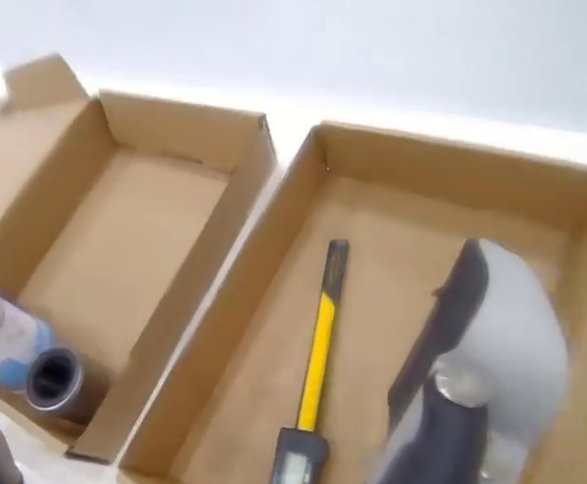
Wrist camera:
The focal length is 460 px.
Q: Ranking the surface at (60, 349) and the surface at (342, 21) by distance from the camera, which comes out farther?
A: surface at (342, 21)
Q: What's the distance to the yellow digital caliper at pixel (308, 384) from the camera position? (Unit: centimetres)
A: 34.1
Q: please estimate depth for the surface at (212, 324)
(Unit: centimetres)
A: 33.5
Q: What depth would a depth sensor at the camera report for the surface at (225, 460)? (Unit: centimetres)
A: 33.3
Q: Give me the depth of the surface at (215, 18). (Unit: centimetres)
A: 205.7
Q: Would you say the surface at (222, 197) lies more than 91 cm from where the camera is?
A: No
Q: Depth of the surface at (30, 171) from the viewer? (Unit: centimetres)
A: 44.3
